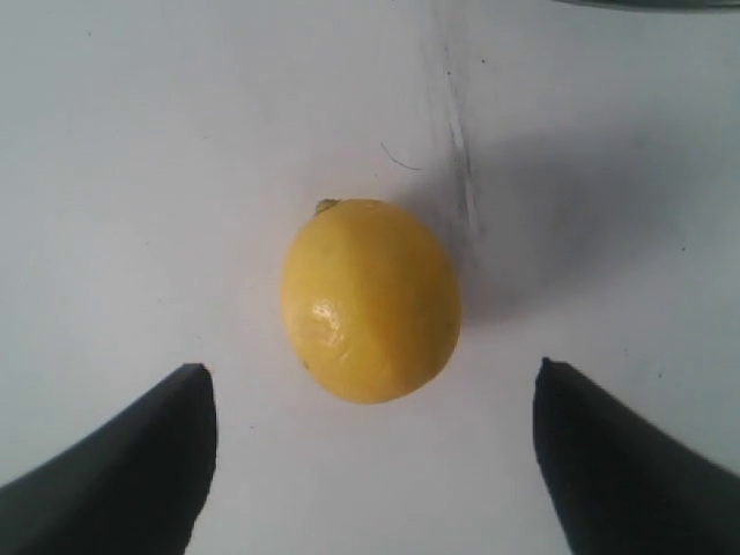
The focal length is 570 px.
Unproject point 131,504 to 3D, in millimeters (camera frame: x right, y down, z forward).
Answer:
(-33, 36, 81)

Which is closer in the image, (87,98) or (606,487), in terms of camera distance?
(606,487)

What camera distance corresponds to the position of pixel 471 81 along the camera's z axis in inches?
8.31

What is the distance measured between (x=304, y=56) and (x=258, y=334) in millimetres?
103

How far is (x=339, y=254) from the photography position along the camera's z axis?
168mm

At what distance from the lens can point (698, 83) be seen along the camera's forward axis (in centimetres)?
21.9

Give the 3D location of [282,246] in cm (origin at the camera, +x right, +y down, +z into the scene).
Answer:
(-3.2, -0.2, 21.1)

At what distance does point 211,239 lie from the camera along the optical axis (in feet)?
0.682

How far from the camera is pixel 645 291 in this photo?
22.4 cm

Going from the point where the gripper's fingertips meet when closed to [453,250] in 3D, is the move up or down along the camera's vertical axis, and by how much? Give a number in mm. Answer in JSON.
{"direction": "up", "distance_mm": 32}

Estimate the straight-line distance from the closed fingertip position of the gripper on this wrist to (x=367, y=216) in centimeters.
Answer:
6.6

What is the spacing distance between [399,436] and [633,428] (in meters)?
0.142

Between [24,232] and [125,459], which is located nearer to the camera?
[125,459]

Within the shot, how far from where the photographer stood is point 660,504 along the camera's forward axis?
0.238 feet

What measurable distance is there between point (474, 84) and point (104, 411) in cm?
18.0

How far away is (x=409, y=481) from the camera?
222mm

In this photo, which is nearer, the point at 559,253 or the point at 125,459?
the point at 125,459

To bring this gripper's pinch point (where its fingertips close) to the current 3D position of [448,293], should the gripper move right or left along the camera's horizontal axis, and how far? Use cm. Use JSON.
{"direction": "right", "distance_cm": 2.2}

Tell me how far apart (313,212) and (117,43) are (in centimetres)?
8.9

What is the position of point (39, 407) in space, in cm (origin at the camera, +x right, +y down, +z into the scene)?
(-11.8, 5.6, 20.6)

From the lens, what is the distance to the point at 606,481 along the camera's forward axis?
0.088 metres

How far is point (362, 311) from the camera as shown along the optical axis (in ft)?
0.531

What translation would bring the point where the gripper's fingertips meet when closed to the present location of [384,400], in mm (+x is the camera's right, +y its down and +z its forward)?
(3, 13, 51)

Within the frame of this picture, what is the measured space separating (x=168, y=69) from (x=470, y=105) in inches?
4.29

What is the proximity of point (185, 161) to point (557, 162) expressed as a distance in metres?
0.138
